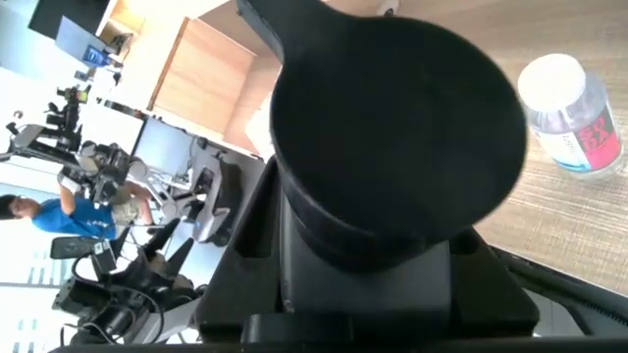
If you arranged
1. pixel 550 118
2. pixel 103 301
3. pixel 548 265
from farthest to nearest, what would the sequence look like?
pixel 103 301 → pixel 548 265 → pixel 550 118

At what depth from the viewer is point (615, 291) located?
1.037 ft

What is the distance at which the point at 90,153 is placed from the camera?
5.556ft

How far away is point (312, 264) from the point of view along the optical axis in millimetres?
67

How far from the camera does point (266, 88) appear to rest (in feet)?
3.357

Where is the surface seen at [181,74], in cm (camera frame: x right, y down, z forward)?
(-42.6, -32.8, 103.8)

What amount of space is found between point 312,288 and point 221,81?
3.763 feet

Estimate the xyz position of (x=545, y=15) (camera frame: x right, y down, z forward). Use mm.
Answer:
(329, -226, 449)

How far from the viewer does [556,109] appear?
0.771 ft

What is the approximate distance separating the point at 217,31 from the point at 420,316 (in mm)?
1171

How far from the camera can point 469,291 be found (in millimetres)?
73

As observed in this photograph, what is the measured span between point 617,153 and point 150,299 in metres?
0.646

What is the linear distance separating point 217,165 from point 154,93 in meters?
1.253

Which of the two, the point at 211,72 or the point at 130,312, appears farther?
the point at 211,72

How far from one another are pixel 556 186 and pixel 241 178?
6.912ft

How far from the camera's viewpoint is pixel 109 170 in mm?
1655

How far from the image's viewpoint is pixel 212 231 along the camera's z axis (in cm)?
215.3

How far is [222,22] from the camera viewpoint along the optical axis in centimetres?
105.3

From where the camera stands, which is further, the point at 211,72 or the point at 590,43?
the point at 211,72

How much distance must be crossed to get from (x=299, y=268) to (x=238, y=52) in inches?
46.24

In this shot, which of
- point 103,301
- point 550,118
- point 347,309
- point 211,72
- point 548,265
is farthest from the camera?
point 211,72

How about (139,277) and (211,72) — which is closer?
(139,277)

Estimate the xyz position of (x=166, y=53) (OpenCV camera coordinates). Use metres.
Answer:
(-0.468, -0.391, 1.024)
